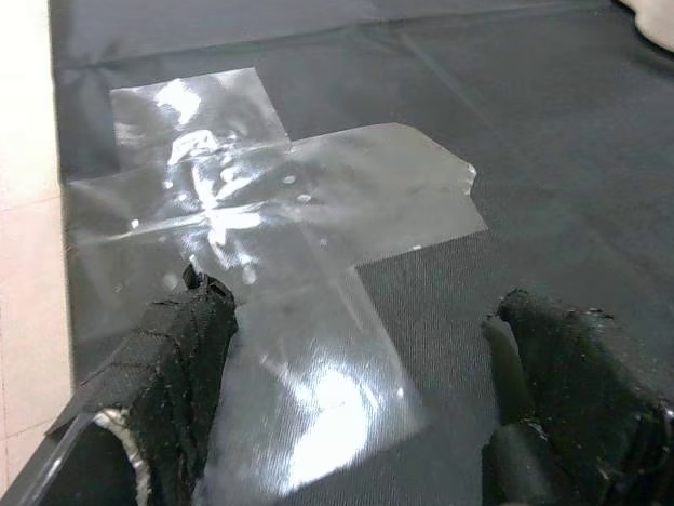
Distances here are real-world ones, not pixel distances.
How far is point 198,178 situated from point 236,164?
15 millimetres

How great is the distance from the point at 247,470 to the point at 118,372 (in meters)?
0.048

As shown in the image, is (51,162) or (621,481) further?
(51,162)

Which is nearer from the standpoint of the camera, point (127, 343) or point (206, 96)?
point (127, 343)

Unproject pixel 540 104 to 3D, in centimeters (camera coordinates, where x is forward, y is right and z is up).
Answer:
(20.6, 9.5, 7.0)

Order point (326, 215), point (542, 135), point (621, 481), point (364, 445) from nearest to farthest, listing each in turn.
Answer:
1. point (621, 481)
2. point (364, 445)
3. point (326, 215)
4. point (542, 135)

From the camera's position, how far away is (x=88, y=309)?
0.126m

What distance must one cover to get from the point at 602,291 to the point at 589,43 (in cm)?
17.2

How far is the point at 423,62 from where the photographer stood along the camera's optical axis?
22.3 centimetres

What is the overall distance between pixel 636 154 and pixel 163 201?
0.193 metres

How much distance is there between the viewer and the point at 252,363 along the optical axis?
4.57 inches

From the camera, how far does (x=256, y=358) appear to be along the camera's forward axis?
11.7cm

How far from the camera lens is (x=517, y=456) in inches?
3.11

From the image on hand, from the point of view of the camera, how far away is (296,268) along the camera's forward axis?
13.7 cm

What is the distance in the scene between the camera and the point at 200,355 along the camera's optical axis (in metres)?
0.079

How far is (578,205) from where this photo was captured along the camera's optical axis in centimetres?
16.6

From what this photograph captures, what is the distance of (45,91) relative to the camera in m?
0.190

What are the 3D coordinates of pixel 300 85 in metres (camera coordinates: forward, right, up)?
(0.204, -0.017, 0.077)

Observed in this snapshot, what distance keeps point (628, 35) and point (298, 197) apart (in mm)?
230

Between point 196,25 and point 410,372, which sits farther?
point 196,25

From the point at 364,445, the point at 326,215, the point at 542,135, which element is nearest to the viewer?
the point at 364,445

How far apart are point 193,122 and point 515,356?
5.85 inches

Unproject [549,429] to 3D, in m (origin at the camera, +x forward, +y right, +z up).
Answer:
(0.082, 0.040, -0.033)
